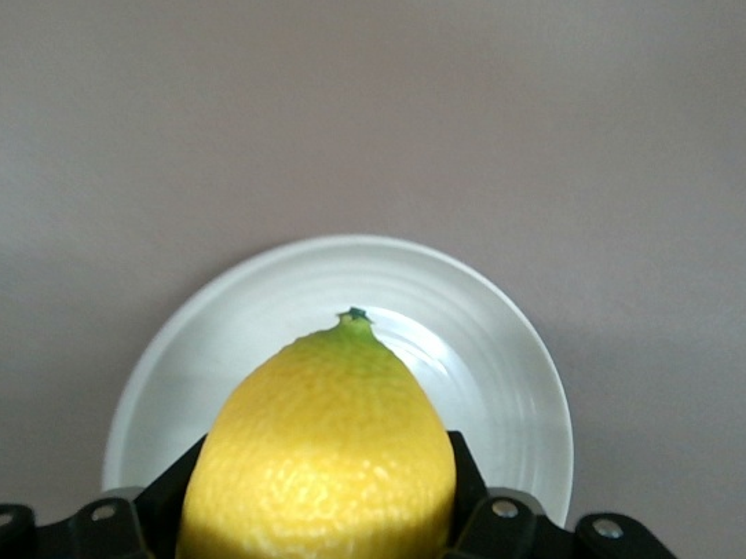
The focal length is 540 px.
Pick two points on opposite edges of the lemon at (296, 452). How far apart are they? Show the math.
Physical span ≈ 5.6 cm
Edges: (200, 452), (452, 452)
Apparent span = 452 - 200 = 252 px
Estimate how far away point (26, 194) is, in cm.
22.1
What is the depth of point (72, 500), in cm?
22.1
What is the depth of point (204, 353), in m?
0.22
